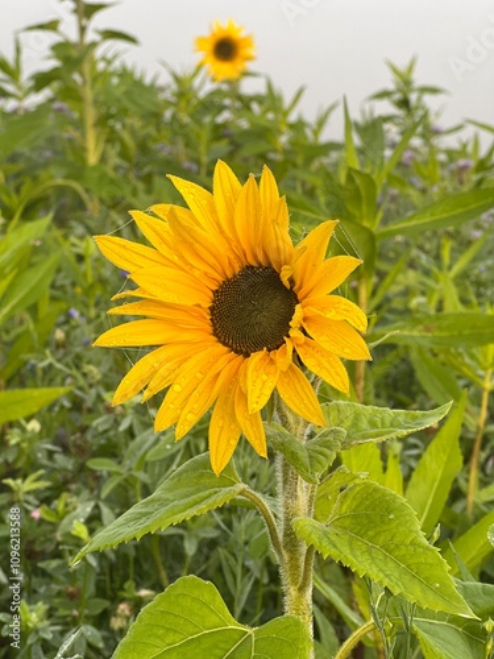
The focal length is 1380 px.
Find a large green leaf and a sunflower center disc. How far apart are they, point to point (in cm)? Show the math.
Large green leaf: pixel (384, 546), depth ~ 64.1 cm
Sunflower center disc: pixel (252, 311), depth ~ 69.0 cm
Offset in the image plane ~ 12.5 cm
Depth offset = 69.0 - 64.1 = 4.9 cm
Straight-line distance = sqrt(offset in the image plane**2 + depth offset**2) = sqrt(12.5**2 + 4.9**2) = 13.4 cm
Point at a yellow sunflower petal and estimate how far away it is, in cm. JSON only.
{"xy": [146, 335], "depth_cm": 69.3}
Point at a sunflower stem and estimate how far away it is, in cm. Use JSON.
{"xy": [290, 541], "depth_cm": 69.6}
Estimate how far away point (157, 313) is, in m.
0.696
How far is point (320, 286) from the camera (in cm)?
66.5
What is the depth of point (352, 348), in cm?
65.7
